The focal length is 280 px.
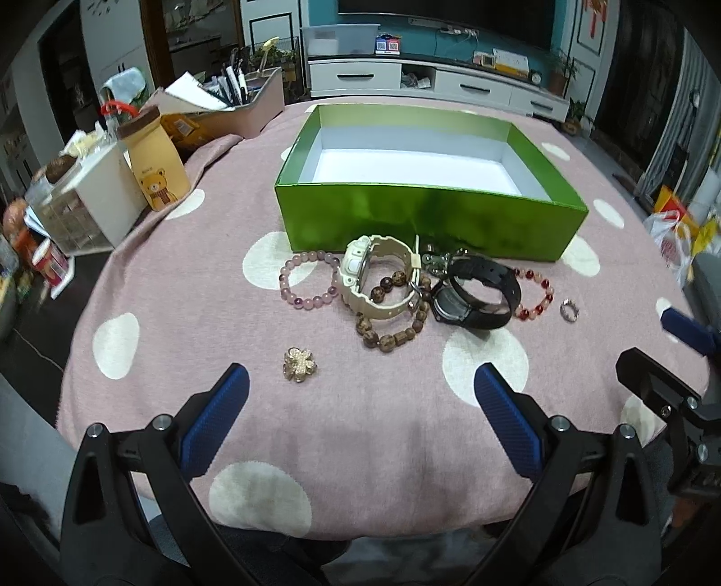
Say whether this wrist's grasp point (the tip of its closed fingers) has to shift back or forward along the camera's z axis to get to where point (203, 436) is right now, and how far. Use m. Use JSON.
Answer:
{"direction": "back", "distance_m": 0.064}

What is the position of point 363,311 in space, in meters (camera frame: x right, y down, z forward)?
(0.002, 0.018, 0.196)

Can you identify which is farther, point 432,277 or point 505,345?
point 432,277

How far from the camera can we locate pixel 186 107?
0.292m

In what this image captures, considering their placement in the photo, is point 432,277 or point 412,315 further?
point 432,277

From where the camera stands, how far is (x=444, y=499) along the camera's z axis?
12.9cm

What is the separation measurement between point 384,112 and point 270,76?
27.9 centimetres

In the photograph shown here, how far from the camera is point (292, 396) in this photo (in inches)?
6.76

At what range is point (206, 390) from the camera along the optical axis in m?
0.169

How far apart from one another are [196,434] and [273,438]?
10.6 centimetres

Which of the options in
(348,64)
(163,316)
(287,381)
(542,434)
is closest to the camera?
(542,434)

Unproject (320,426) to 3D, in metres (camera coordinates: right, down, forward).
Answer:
(-0.026, 0.090, 0.160)

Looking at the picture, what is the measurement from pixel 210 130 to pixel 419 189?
1.342 feet

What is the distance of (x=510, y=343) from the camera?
0.192 m

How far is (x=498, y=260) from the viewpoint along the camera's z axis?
0.792 feet

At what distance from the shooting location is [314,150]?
311 mm

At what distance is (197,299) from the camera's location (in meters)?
0.216

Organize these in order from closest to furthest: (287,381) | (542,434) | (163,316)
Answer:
(542,434), (287,381), (163,316)

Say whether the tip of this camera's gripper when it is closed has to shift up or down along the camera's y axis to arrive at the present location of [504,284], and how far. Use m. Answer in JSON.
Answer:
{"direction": "up", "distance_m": 0.035}

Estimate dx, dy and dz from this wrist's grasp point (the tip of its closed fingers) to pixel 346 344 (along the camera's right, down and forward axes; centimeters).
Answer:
(-1.0, 0.7, 6.4)

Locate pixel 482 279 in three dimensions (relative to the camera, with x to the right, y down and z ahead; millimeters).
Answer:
(74, -4, 158)

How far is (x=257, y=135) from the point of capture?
0.414 metres

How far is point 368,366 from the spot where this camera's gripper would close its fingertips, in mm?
59

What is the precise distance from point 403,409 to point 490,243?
0.159 meters

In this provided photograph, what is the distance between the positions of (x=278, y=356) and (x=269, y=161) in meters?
0.287

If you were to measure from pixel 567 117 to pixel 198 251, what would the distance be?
277.8 cm
